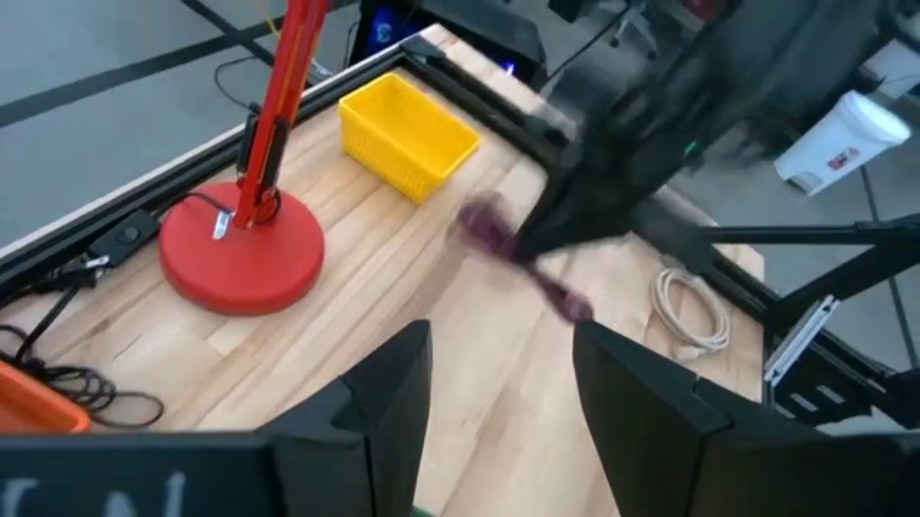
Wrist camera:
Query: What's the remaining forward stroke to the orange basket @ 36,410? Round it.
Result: Roughly 16 centimetres
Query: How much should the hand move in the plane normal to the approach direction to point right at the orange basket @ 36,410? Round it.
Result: 29 centimetres to the left / 14 centimetres down
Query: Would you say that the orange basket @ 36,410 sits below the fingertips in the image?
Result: Yes
